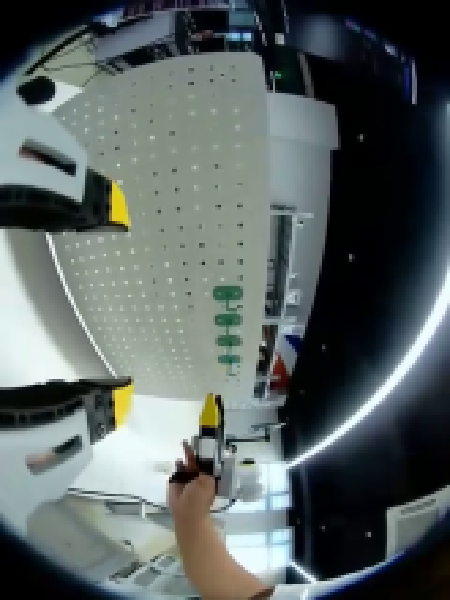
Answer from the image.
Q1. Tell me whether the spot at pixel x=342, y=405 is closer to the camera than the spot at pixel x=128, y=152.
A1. no

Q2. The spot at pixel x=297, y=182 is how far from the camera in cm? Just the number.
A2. 218.4

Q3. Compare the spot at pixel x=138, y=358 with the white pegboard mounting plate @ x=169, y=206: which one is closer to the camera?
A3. white pegboard mounting plate @ x=169, y=206

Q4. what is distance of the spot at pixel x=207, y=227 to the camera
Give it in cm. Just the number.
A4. 24.2

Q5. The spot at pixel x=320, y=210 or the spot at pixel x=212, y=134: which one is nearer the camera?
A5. spot at pixel x=212, y=134

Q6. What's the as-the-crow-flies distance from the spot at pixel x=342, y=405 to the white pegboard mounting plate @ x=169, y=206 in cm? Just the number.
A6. 353.7

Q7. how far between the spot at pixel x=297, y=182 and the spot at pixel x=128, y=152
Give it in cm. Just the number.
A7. 272.6

